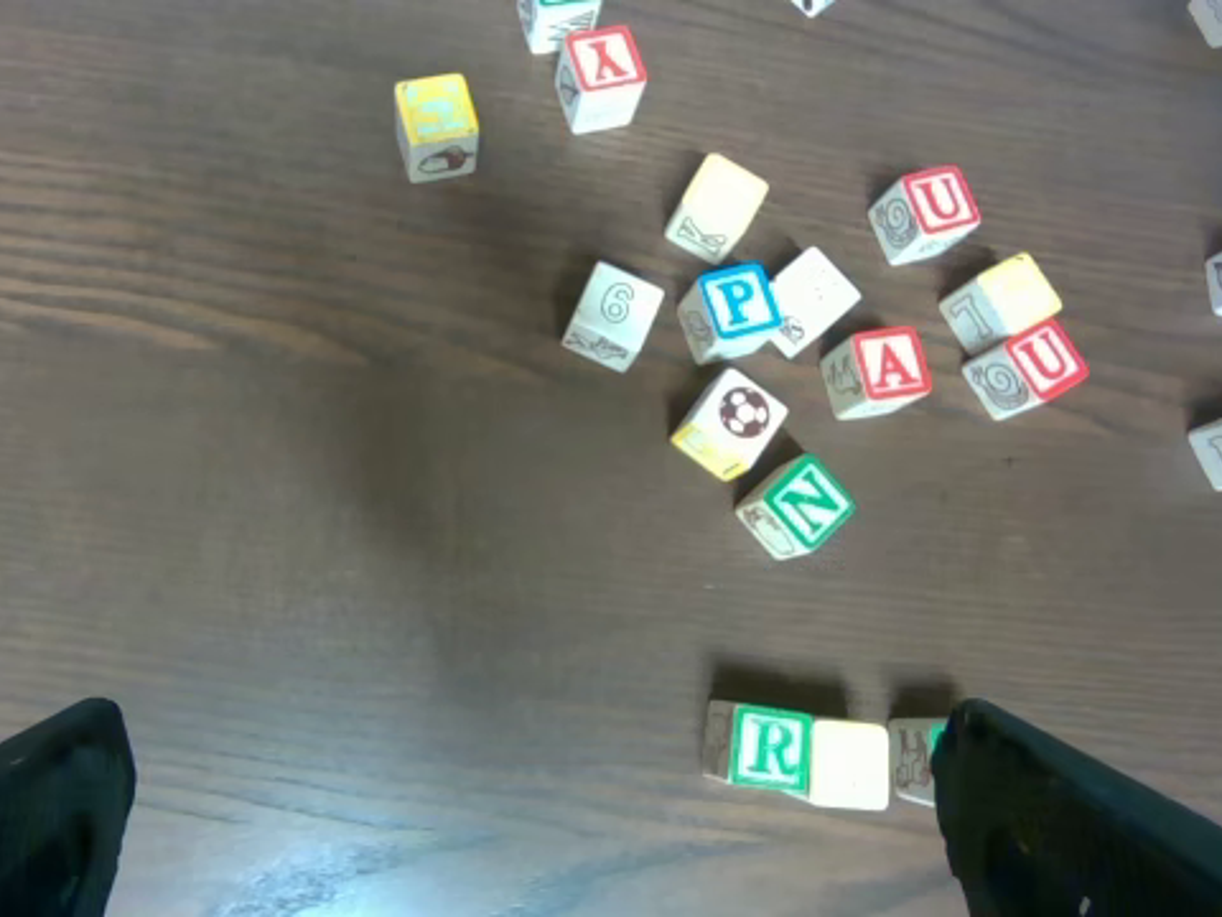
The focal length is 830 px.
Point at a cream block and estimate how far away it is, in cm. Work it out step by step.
Position in the image: (849, 762)
Opposite edges: (848, 807), (854, 721)
Apparent size = √((854 − 848)² + (807 − 721)²) = 86 px
Physical size ≈ 3.1 cm
Depth = focal length × physical size / apparent size = 830 × 3.1 / 86 = 29.9 cm
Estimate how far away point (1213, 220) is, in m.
0.42
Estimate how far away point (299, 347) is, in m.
0.34
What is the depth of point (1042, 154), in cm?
41.3
